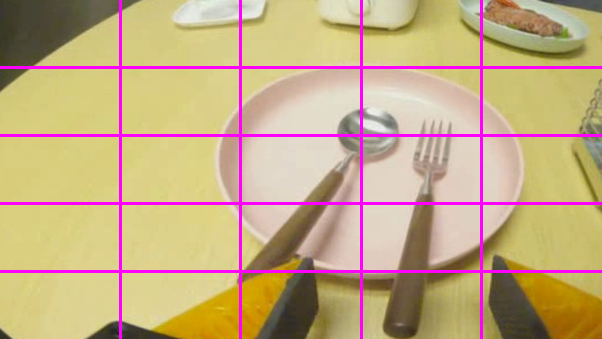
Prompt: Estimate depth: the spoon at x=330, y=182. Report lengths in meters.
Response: 0.210 metres

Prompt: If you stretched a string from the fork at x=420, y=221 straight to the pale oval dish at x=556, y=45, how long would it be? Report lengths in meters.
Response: 0.379 metres

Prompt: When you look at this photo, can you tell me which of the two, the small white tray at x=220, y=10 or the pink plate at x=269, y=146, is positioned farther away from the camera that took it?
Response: The small white tray

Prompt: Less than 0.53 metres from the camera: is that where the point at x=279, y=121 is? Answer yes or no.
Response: Yes

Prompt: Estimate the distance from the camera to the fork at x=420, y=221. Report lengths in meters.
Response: 0.179 metres

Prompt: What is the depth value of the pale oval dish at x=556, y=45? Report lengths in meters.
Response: 0.364 metres

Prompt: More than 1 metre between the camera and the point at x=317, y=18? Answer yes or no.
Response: No

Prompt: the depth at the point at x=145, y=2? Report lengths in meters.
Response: 0.610 metres

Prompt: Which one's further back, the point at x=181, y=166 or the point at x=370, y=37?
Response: The point at x=370, y=37

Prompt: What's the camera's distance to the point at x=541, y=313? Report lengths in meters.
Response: 0.091 metres

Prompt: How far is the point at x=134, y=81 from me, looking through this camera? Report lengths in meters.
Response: 0.376 metres

